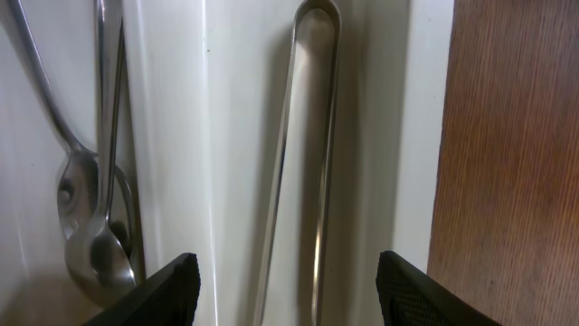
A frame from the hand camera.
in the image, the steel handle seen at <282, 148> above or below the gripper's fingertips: above
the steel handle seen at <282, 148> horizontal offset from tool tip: 3 mm to the left
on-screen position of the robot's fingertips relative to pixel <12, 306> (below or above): above
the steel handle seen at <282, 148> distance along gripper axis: 75 mm
